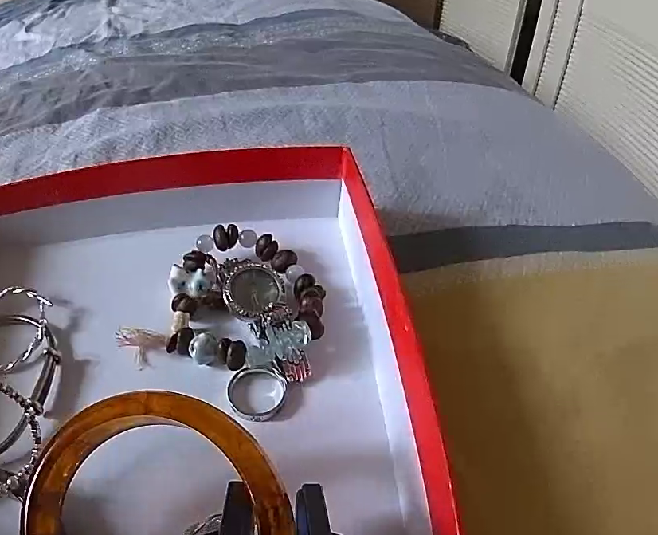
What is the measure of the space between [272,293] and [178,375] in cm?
4.7

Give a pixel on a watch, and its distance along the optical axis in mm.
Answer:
[256, 292], 183 mm

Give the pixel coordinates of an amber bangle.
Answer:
(144, 419)

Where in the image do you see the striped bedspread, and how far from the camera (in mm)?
(104, 37), 491 mm

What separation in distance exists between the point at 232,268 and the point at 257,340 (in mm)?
32

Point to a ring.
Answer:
(257, 395)

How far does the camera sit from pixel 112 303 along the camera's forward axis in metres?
0.185

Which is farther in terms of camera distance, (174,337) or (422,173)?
(422,173)

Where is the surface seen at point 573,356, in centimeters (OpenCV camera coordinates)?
(10.0, 3.1, 18.0)

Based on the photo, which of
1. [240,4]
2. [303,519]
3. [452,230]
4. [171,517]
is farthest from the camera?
[240,4]

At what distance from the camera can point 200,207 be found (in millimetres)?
213

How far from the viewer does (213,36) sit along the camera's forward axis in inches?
18.59

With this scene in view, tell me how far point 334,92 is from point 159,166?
0.595 feet

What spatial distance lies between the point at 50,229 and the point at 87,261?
28 mm

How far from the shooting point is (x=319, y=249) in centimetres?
21.1

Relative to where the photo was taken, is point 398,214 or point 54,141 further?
point 54,141

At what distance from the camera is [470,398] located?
161mm

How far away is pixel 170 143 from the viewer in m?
0.270

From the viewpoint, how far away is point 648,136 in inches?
34.73

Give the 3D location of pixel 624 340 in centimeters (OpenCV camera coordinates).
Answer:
(13.4, 2.5, 19.1)

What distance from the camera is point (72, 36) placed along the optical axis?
0.511 m
